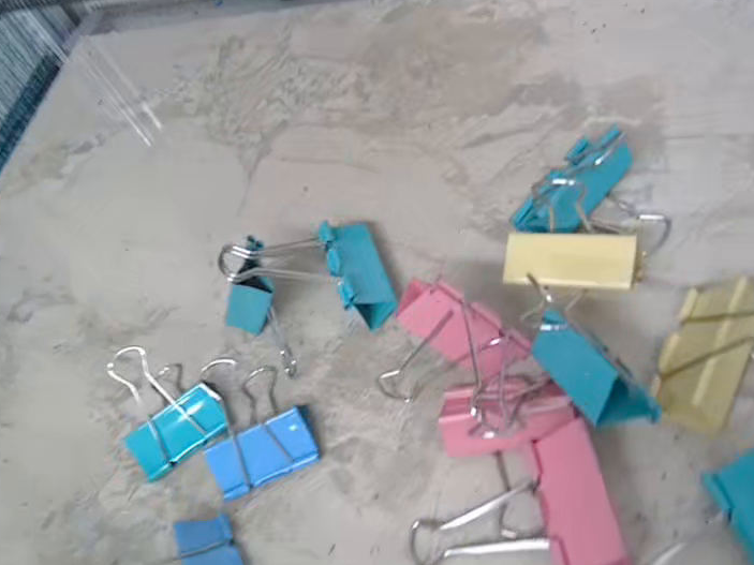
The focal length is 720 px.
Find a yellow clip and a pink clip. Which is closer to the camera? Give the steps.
Yellow clip: at (578, 259), depth: about 29.2 cm
Pink clip: at (585, 533), depth: about 25.3 cm
Depths: 25.3 < 29.2
Closer to the camera: pink clip
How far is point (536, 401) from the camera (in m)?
0.279
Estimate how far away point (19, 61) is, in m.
0.639
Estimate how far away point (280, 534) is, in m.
0.324
